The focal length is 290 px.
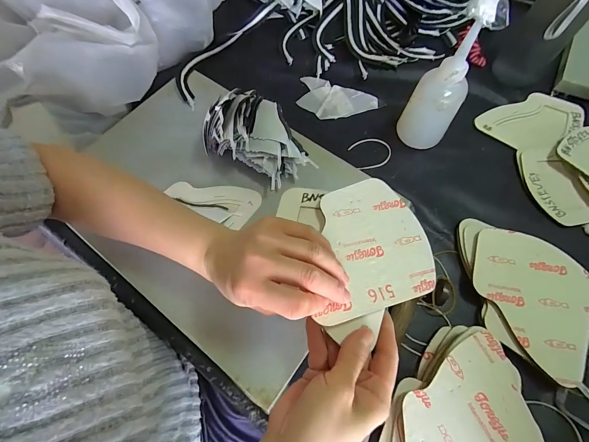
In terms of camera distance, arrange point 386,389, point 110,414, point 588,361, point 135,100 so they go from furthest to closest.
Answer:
point 135,100 → point 588,361 → point 386,389 → point 110,414

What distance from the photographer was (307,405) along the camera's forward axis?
204mm

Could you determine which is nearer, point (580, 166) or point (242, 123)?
point (242, 123)

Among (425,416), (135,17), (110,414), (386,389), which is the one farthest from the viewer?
(135,17)

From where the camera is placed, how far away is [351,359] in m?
0.22

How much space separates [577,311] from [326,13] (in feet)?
1.89

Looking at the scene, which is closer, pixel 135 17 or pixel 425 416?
pixel 425 416

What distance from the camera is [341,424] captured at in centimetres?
19.7

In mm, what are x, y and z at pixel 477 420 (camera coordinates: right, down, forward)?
(165, 180, 263)

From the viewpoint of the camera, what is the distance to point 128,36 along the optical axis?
363 mm

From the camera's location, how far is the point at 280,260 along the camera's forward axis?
0.22m

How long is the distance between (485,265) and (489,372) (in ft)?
0.38

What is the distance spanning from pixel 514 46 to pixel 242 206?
475 millimetres

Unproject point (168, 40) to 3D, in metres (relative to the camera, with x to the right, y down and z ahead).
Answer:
(-0.192, -0.276, 0.442)

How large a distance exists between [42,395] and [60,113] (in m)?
0.37

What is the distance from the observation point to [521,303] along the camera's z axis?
12.48 inches

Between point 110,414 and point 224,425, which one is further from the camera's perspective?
point 224,425

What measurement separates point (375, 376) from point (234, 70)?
484 millimetres

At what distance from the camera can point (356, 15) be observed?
1.683 ft

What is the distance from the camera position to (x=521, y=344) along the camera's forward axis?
303 millimetres

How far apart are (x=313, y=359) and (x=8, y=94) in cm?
44.9

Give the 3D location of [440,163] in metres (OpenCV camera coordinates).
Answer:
(0.207, -0.082, 0.410)

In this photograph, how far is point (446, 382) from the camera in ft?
0.90
